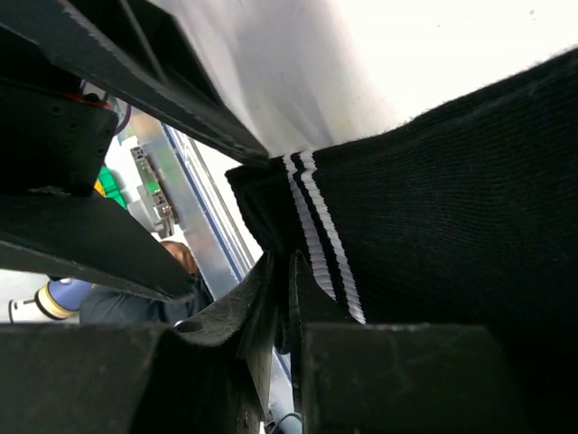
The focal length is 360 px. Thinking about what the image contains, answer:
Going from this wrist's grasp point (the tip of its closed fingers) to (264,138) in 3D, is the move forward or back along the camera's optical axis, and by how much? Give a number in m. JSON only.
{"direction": "forward", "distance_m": 0.026}

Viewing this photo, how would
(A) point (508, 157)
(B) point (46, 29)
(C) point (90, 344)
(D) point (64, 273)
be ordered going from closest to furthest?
1. (C) point (90, 344)
2. (A) point (508, 157)
3. (B) point (46, 29)
4. (D) point (64, 273)

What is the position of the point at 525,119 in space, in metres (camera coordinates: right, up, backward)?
(0.039, 0.016, -0.061)

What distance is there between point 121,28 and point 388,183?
3.97 inches

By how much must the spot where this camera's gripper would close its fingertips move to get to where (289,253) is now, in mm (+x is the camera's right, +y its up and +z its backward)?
(3, 3, 5)

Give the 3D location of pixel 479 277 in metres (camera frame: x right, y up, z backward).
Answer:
(0.042, -0.014, -0.081)

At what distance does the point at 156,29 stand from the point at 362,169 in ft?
0.33

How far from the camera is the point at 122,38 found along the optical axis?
4.57 inches

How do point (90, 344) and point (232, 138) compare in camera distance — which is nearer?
point (90, 344)

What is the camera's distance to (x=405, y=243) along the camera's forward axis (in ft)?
0.33

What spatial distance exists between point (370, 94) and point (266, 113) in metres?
0.07

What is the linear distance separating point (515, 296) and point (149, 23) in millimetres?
150

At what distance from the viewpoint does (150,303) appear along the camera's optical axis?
1226 mm

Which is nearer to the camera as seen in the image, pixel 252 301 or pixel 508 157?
pixel 508 157

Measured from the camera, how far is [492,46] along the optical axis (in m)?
0.06

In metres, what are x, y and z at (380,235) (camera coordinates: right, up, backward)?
(0.025, -0.006, -0.107)

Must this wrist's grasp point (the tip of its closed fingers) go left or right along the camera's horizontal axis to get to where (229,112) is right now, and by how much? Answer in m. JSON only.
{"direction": "left", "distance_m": 0.018}

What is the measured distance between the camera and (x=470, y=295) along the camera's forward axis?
86 millimetres

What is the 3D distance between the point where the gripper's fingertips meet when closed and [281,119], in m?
0.06

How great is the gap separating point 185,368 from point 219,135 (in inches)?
3.11

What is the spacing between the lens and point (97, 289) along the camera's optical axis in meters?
1.23

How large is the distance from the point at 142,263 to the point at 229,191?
15.0 centimetres

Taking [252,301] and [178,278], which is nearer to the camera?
[252,301]

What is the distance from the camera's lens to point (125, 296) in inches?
48.03

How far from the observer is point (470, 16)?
6.4 centimetres

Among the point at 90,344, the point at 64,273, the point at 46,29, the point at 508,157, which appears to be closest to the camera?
the point at 90,344

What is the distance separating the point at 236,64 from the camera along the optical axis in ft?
0.55
